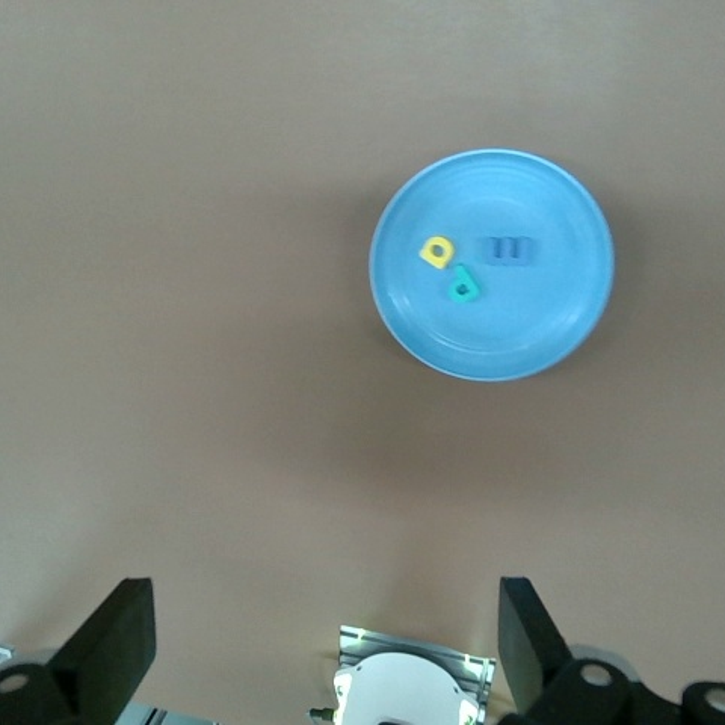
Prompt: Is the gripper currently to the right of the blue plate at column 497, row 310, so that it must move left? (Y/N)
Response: N

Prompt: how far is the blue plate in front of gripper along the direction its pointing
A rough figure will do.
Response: 0.36 m more.

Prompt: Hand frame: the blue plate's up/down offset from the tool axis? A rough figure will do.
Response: Looks like 0.08 m up.

